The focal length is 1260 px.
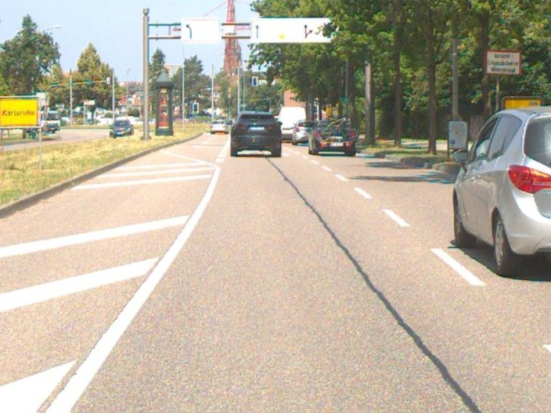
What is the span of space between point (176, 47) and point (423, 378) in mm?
63670

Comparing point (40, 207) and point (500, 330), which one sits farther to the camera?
point (40, 207)

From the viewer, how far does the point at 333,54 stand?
72.7 metres

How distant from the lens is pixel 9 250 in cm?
1369

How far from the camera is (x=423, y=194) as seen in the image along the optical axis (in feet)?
76.5

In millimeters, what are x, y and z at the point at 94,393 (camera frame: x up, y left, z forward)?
(-951, 972, 6884)

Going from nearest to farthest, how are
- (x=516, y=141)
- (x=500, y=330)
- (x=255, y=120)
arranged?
(x=500, y=330)
(x=516, y=141)
(x=255, y=120)

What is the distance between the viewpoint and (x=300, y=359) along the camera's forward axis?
7.77 m

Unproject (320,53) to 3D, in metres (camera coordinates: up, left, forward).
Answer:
(8.46, -2.63, 72.84)

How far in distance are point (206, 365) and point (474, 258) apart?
6.13 metres

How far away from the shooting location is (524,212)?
36.9ft

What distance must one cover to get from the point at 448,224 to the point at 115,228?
453cm

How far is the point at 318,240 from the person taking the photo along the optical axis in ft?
49.1

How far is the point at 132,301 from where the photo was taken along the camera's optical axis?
33.1ft

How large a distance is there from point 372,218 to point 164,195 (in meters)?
5.79

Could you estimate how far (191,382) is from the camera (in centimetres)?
718

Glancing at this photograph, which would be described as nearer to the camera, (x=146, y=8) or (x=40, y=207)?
(x=40, y=207)

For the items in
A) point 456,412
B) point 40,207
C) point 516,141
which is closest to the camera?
point 456,412

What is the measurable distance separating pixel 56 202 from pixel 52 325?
11623 millimetres

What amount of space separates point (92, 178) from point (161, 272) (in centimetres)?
1635

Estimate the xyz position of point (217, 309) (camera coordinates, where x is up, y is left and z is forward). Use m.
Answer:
(-0.75, 0.44, 9.78)

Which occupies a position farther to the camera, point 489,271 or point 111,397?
point 489,271

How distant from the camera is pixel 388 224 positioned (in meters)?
17.3
